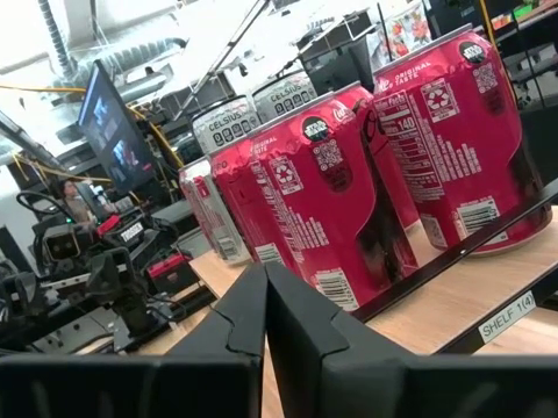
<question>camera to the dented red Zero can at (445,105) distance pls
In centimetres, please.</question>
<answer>around 20 centimetres</answer>
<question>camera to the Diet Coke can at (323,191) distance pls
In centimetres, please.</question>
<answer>around 20 centimetres</answer>
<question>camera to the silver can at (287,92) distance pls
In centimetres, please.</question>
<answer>around 35 centimetres</answer>
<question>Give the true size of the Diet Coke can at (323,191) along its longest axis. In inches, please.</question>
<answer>around 4 inches</answer>
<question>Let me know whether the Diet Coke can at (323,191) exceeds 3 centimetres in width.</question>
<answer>yes</answer>
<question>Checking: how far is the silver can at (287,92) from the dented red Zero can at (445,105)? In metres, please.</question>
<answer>around 0.17 metres</answer>
